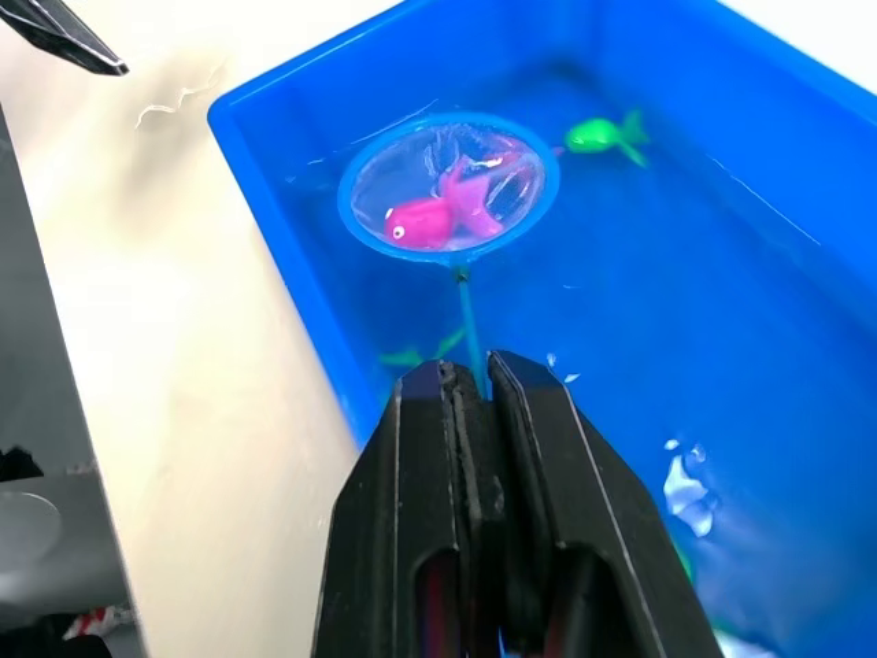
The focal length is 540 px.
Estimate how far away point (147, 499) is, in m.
0.241
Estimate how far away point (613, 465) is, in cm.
6.3
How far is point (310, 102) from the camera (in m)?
0.250
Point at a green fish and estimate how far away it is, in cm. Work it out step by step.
Location: (595, 136)
Endpoints: (578, 125), (649, 140)
Size in the image = sqrt((649 - 578)^2 + (140 - 125)^2) = 73 px
True size ≈ 3.3 cm
Distance = focal length * true size / size in the image = 540 * 3.3 / 73 = 24.4 cm
